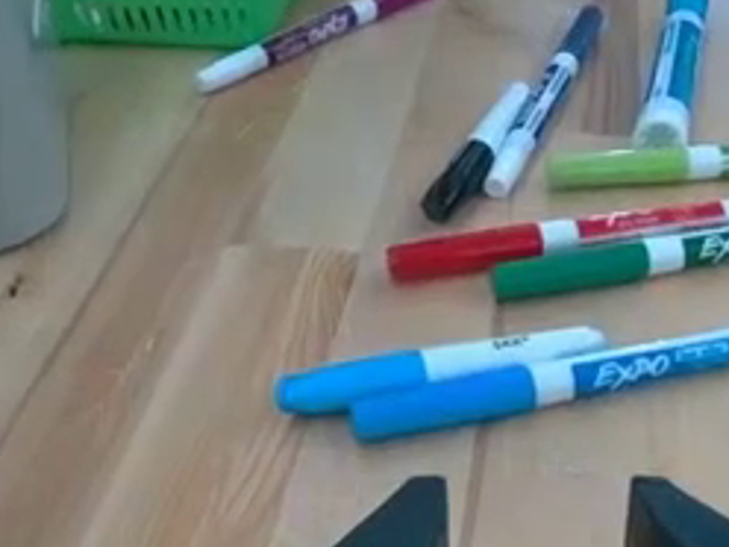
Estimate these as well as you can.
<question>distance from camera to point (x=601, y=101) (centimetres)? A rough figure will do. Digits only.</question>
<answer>37</answer>
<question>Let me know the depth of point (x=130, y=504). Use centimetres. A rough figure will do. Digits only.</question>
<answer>24</answer>
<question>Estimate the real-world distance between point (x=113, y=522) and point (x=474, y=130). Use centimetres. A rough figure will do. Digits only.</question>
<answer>18</answer>
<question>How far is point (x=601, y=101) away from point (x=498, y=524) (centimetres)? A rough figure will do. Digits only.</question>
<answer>21</answer>
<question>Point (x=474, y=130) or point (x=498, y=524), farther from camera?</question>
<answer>point (x=474, y=130)</answer>
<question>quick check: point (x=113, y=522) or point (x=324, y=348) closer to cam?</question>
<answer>point (x=113, y=522)</answer>
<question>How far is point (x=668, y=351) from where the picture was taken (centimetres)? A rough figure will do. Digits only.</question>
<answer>25</answer>
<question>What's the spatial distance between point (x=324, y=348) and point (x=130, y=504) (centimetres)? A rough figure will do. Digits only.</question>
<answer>7</answer>
